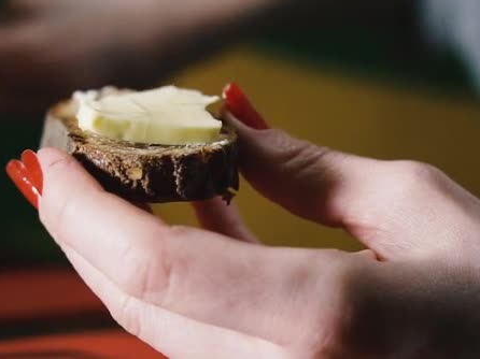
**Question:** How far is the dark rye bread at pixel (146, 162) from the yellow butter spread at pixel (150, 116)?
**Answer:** approx 1.5 centimeters

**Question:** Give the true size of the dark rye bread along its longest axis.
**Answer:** It's about 5.0 centimeters long.

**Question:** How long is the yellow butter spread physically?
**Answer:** Best guess, 3.7 centimeters.

